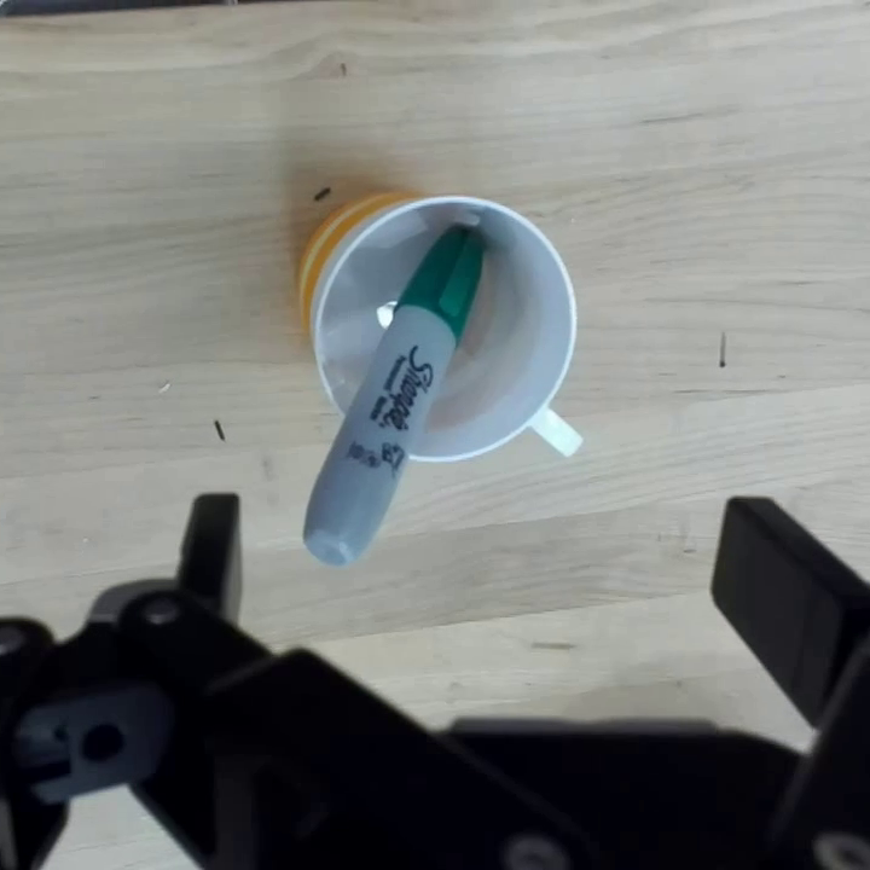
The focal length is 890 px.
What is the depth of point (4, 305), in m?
0.304
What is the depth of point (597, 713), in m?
0.393
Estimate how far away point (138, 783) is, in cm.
11.6
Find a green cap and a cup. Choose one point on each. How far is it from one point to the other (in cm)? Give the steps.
Green cap: at (441, 288), depth ≈ 26.9 cm
Cup: at (485, 384), depth ≈ 27.3 cm
Difference in the image plane ≈ 3.2 cm
Depth difference = 27.3 − 26.9 = 0.4 cm
Straight-line distance = √(difference in the image plane² + depth difference²) = √(3.2² + 0.4²) = 3.2 cm
